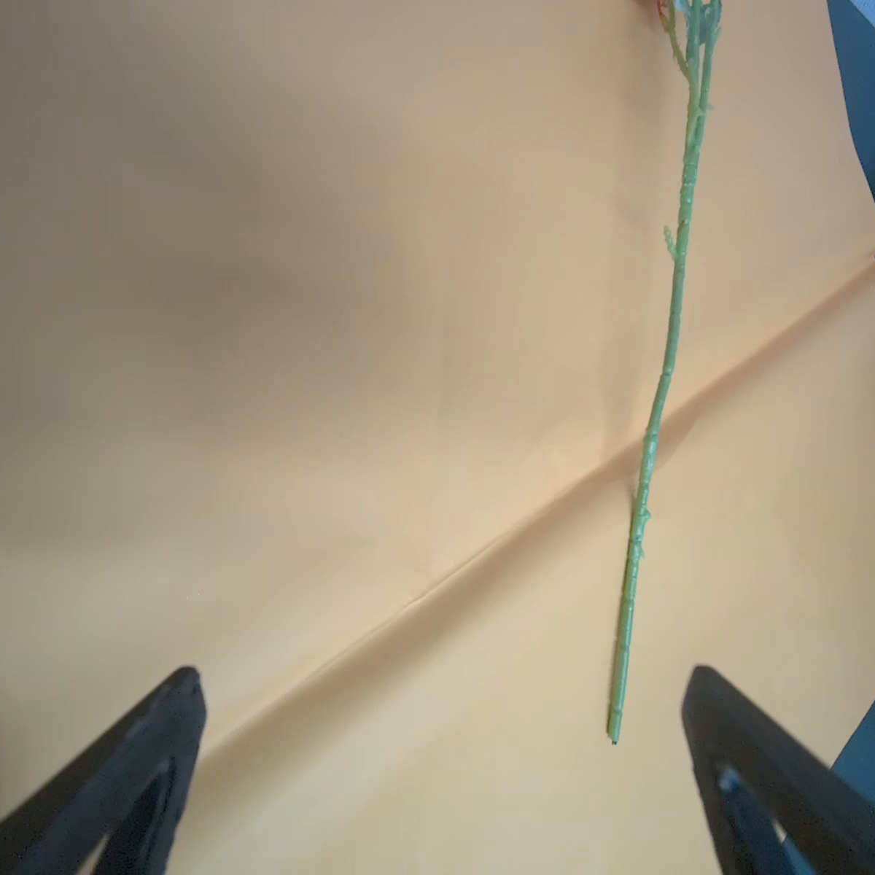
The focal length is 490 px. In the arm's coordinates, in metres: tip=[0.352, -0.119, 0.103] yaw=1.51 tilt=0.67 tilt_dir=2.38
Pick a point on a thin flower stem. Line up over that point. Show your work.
Thin flower stem: pixel (699, 41)
Spot straight below the gripper: (319, 582)
Gap right in the picture ≈ 0.199 m
Gap up in the picture ≈ 0.247 m
Picture right, in the arm's axes = (cos(yaw), sin(yaw)) = (cos(1.51), sin(1.51)) = (0.061, 0.998)
Picture up, in the arm's axes = (-sin(yaw), cos(yaw)) = (-0.998, 0.061)
Move = gap right * picture right + gap up * picture up = 0.199 * (0.061, 0.998) + 0.247 * (-0.998, 0.061) = (-0.234, 0.214) m
Target = tip + move = (0.352, -0.119) + (-0.234, 0.214) = (0.118, 0.095) m
Length of the move = sqrt((-0.234)^2 + 0.214^2) = 0.317 m
Lined up already (within 0.02 m)? 0.317 >= 0.02, so no
